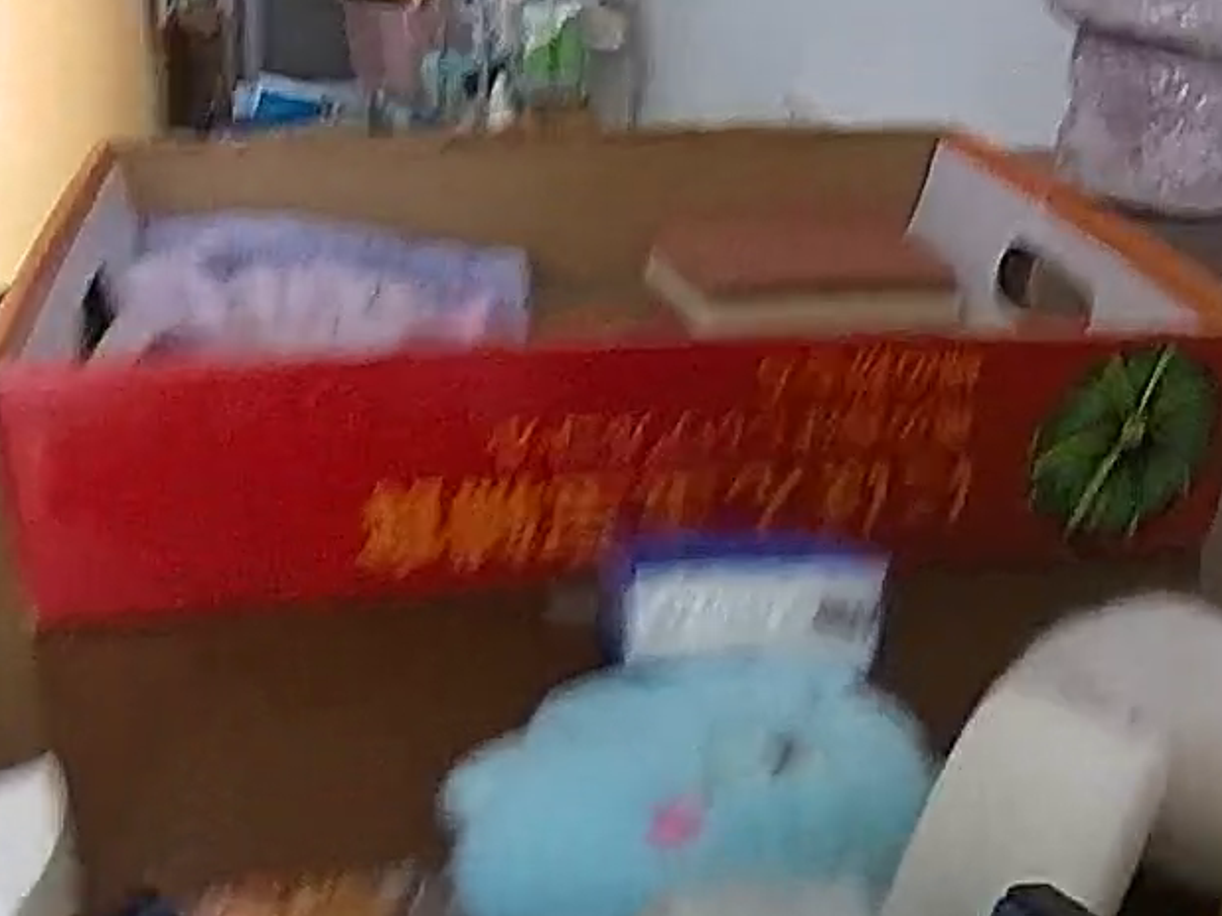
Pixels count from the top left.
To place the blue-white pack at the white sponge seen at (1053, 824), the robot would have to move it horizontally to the right in the image.
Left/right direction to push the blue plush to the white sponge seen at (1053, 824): right.
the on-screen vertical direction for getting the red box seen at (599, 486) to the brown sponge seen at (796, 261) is up
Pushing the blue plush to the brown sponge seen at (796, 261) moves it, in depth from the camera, farther
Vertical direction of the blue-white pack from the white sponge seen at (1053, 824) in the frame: up
